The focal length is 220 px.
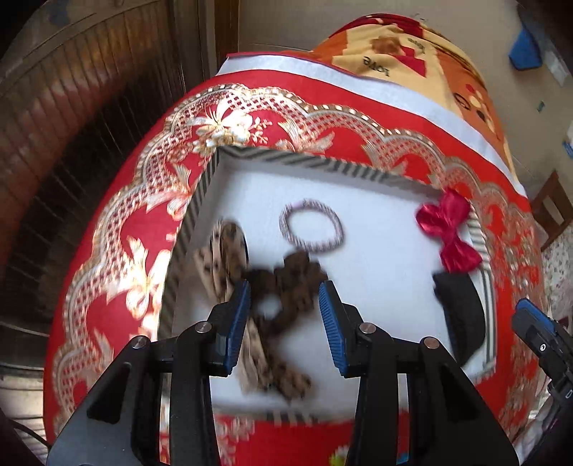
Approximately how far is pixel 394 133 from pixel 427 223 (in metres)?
0.137

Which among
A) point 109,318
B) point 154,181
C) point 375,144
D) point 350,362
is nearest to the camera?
point 350,362

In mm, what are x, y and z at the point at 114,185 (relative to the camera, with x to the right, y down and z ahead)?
(-209, -61, 210)

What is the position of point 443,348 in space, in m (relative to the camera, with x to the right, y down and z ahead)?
(0.061, 0.043, 0.059)

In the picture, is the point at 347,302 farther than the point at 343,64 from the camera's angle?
No

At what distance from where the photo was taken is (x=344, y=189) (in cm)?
23.5

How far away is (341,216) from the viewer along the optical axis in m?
0.220

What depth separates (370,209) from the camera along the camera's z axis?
228mm

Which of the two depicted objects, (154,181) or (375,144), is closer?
(154,181)

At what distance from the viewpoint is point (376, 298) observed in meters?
0.186

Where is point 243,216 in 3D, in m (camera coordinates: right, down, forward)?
(-0.038, -0.017, 0.208)

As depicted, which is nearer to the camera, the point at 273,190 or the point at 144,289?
the point at 144,289

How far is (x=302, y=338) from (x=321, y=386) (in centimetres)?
4.6

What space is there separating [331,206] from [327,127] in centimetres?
11.4

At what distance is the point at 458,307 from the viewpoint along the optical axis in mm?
163

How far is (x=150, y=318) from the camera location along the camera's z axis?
157mm

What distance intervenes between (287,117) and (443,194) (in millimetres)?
221

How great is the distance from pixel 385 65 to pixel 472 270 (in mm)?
350

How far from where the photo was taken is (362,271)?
196mm

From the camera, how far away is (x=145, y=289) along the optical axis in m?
0.168

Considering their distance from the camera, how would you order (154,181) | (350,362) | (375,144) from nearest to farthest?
(350,362), (154,181), (375,144)

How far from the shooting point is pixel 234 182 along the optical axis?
0.730ft

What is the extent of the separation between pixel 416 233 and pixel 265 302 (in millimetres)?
184
